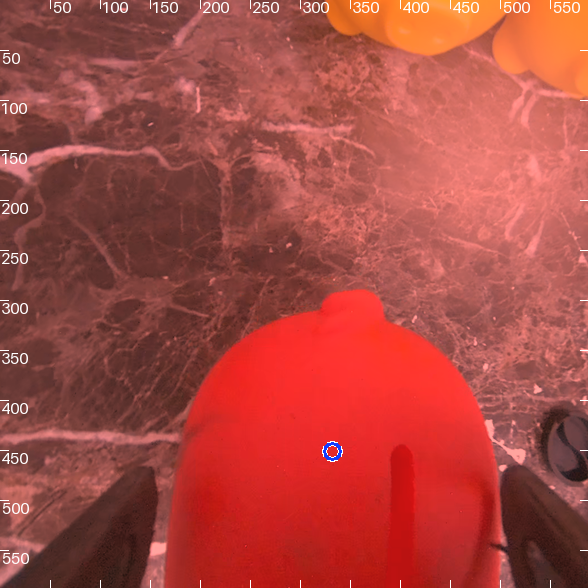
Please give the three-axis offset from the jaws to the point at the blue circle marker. right 0.2cm, up 1.4cm, back 0.1cm
